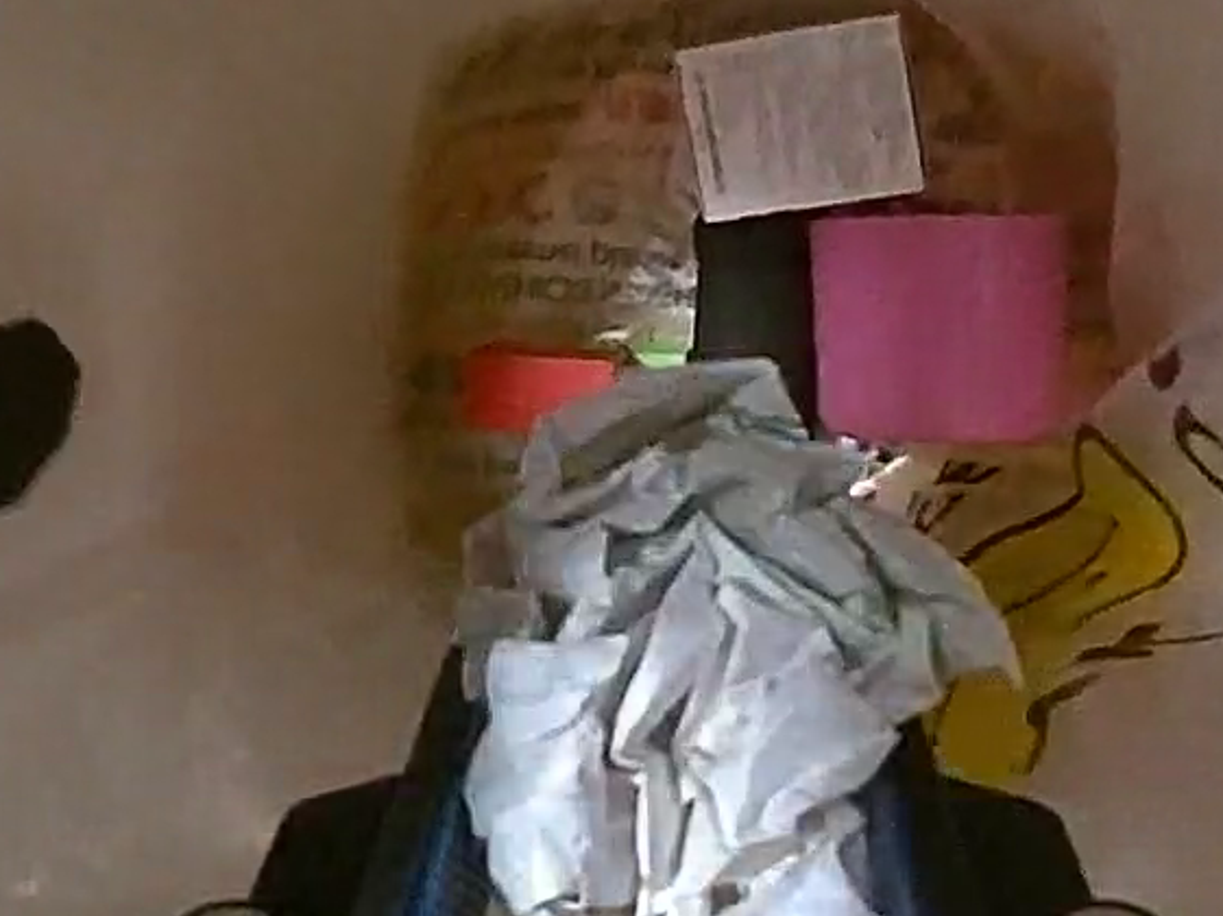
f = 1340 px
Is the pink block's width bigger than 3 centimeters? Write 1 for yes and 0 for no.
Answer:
1
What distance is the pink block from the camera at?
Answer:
31.1 centimeters
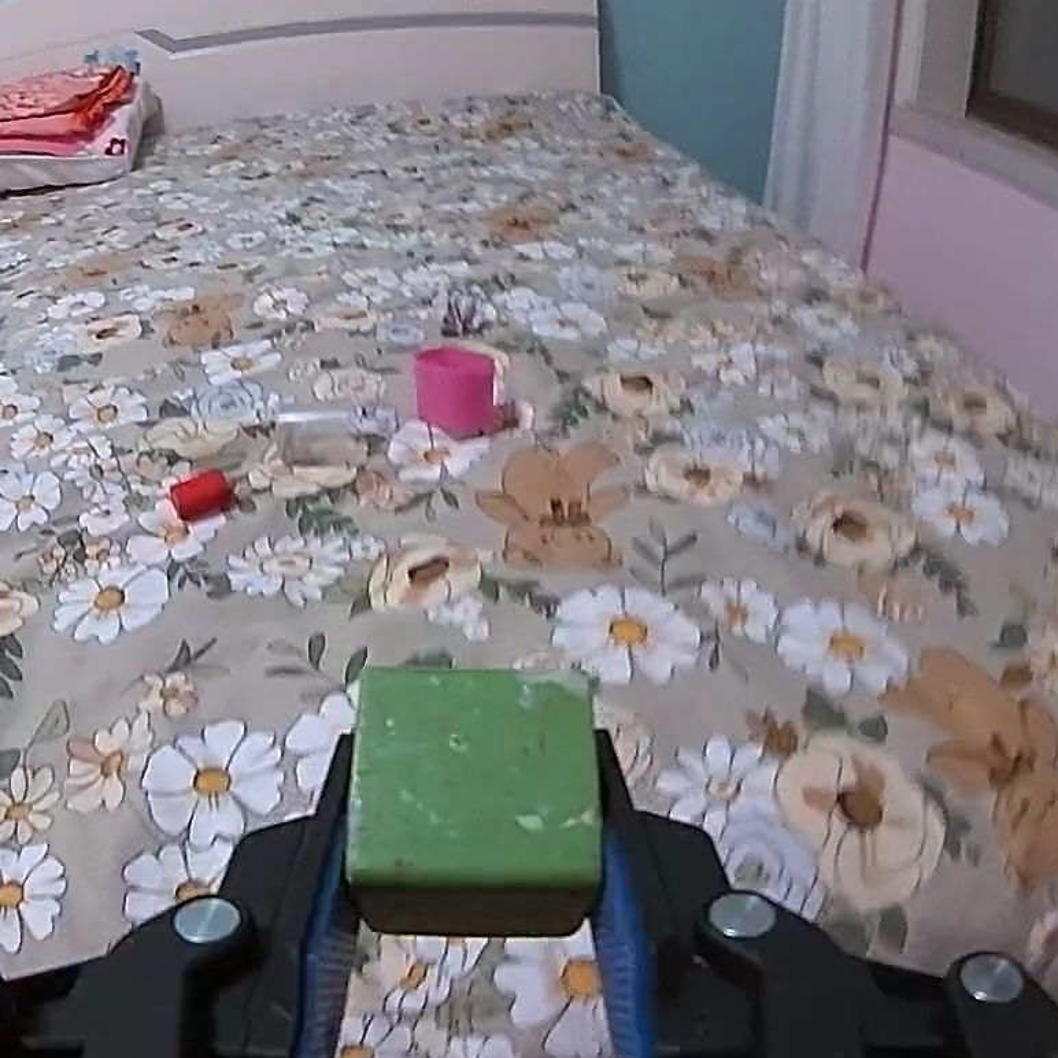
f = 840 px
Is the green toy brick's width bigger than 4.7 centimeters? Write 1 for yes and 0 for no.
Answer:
0
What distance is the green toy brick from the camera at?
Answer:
9.3 centimeters
